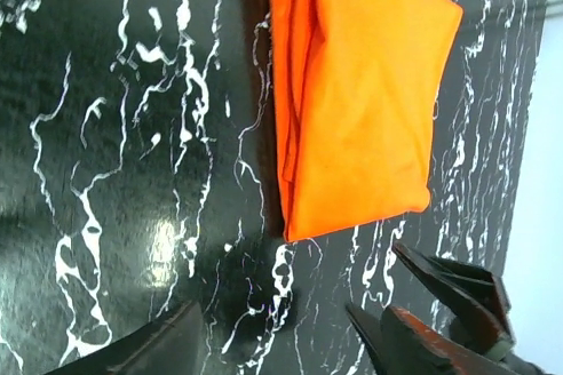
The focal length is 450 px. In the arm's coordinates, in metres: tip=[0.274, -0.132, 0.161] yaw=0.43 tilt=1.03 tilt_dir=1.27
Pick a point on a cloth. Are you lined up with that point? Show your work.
Cloth: at (362, 45)
Where the gripper would land if lowered straight down: (92, 257)
Error right in the image ≈ 0.193 m
Error up in the image ≈ 0.146 m
Image right, in the arm's axes = (cos(yaw), sin(yaw)) = (cos(0.43), sin(0.43)) = (0.909, 0.417)
Image up, in the arm's axes = (-sin(yaw), cos(yaw)) = (-0.417, 0.909)
Move = error right × image right + error up × image up = 0.193 × (0.909, 0.417) + 0.146 × (-0.417, 0.909) = (0.115, 0.213) m
New position = tip + move = (0.274, -0.132) + (0.115, 0.213) = (0.389, 0.081) m
Distance to move = √(0.115² + 0.213²) = 0.242 m
Lined up (within 0.02 m)? 0.242 ≥ 0.02, so no
